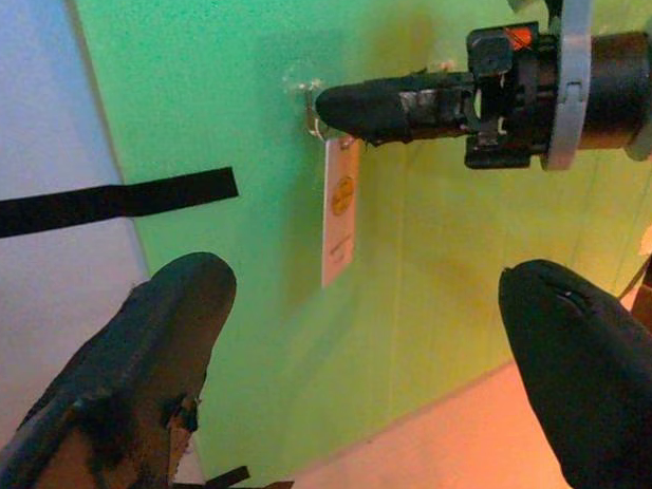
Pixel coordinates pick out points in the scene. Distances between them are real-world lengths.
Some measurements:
The vector from the spot at pixel (244,211) to the spot at pixel (588,67) has a length of 6.8 in.
From the viewpoint of this photo, the spot at pixel (306,371) is 12.4 in away.
The spot at pixel (306,371) lies at a distance from the spot at pixel (63,258) of about 6.9 in.
The spot at pixel (276,412) sits 12.5 in from the camera.
The 3D distance between the spot at pixel (247,119) and the spot at pixel (561,412) comes to 7.6 in.
The distance between the lens and the spot at pixel (247,119) is 8.8 in.
In this image, the spot at pixel (588,67) is behind the spot at pixel (561,412) by roughly 3.3 in.
